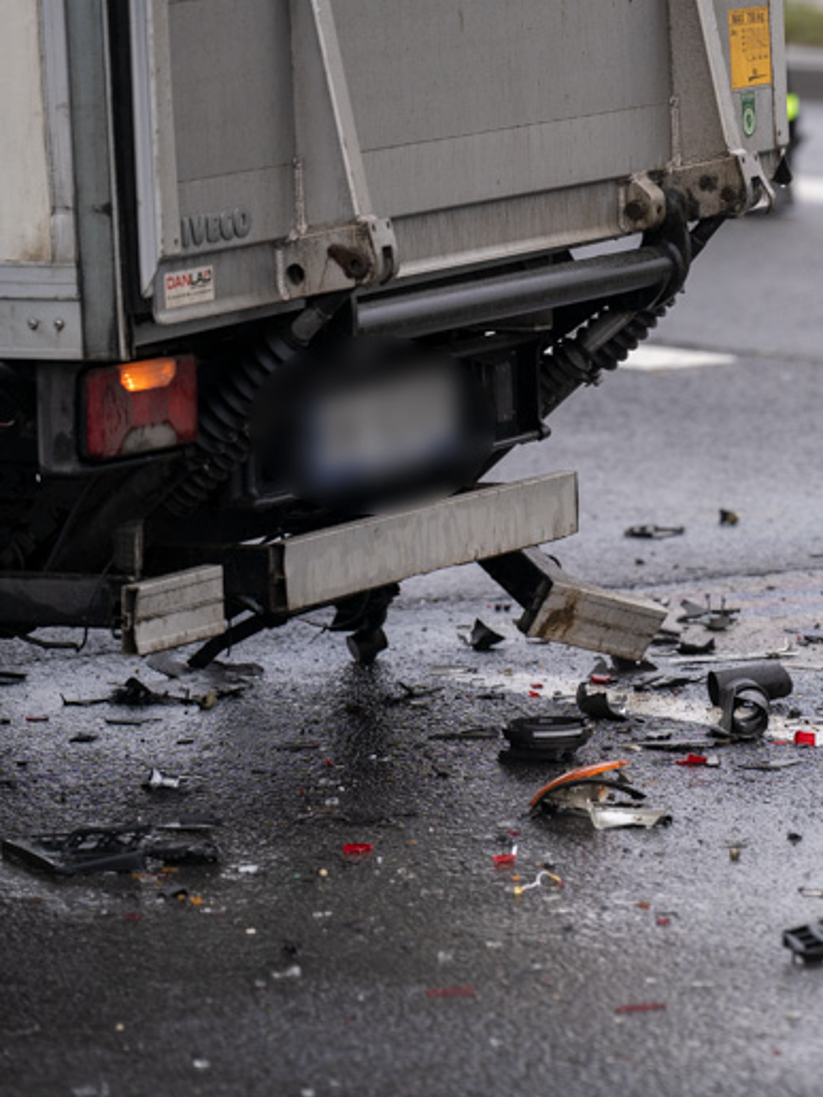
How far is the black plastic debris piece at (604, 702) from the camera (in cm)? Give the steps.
Endpoints: (575, 698), (628, 718)
Physical size ≈ 14.7 cm
Size in pixels = √((628 − 575)² + (718 − 698)²) = 57 px
Focal length ≈ 5050 px
Depth = focal length × physical size / size in pixels = 5050 × 14.7 / 57 = 1302.4 cm
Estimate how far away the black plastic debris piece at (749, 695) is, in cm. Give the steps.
Endpoints: (706, 690), (792, 690)
Physical size ≈ 21.9 cm
Size in pixels = 792 − 706 = 86 px
Depth = focal length × physical size / size in pixels = 5050 × 21.9 / 86 = 1286.0 cm
